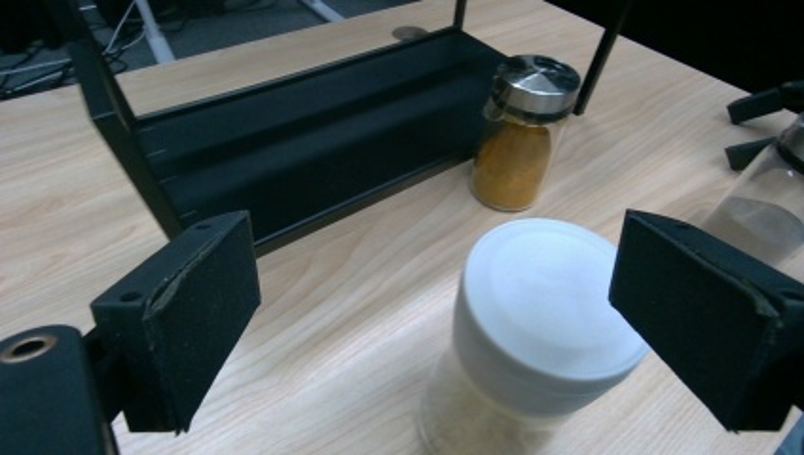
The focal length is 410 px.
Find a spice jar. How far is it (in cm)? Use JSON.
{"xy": [537, 82], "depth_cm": 26.1}
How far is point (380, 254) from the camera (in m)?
0.278
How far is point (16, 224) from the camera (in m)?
0.282
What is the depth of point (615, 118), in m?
0.416
